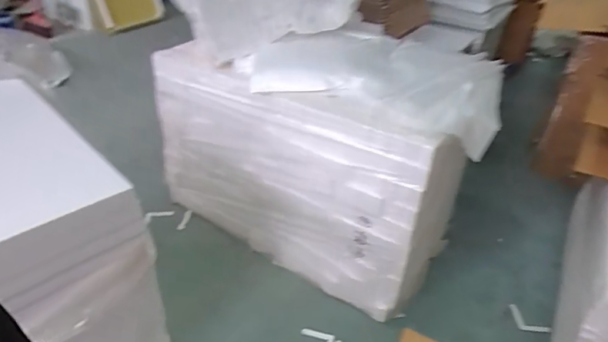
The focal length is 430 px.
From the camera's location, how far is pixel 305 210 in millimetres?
1641

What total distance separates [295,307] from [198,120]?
823mm

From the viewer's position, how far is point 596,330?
1.16 metres

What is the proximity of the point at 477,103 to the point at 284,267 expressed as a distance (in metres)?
1.00

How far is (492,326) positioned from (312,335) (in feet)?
2.44

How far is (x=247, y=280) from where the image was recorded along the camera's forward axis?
179.2cm

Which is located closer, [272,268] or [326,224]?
[326,224]

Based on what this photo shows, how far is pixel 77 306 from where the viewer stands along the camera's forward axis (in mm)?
922

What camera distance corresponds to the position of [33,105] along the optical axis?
121.1 cm

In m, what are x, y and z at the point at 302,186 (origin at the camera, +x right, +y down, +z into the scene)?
(-0.007, 0.055, 1.588)

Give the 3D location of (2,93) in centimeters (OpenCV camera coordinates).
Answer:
(-85.1, -21.9, 122.0)

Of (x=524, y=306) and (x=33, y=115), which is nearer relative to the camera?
(x=33, y=115)

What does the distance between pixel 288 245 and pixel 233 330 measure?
38.9 centimetres

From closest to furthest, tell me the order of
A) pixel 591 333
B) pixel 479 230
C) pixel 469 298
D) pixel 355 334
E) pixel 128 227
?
pixel 128 227 → pixel 591 333 → pixel 355 334 → pixel 469 298 → pixel 479 230

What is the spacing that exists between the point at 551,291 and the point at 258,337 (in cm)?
122.4

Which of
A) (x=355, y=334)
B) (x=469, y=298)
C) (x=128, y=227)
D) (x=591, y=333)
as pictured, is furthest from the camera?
(x=469, y=298)

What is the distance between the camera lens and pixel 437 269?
192.8 centimetres

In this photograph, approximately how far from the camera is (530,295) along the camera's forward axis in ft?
5.78

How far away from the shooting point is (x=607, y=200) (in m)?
1.55

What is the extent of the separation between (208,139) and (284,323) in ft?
2.51

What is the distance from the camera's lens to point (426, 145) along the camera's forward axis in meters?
1.25

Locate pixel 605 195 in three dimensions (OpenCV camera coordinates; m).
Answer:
(1.101, 0.089, 1.578)

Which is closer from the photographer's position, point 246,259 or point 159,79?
point 159,79
